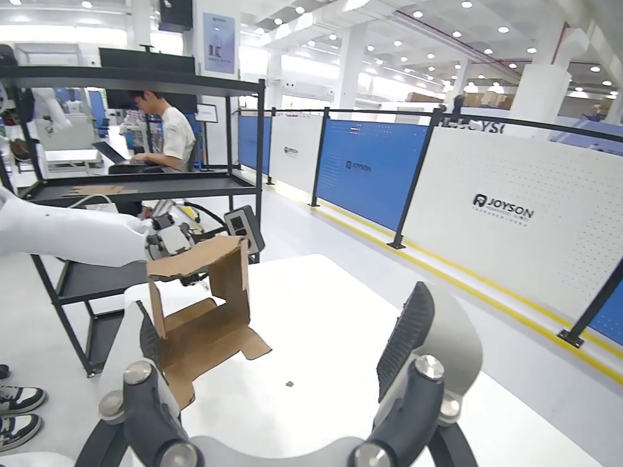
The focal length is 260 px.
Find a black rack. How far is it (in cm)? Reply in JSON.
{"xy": [82, 282], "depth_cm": 96.6}
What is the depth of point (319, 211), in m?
3.097
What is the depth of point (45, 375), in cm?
98.5
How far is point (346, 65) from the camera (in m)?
3.883
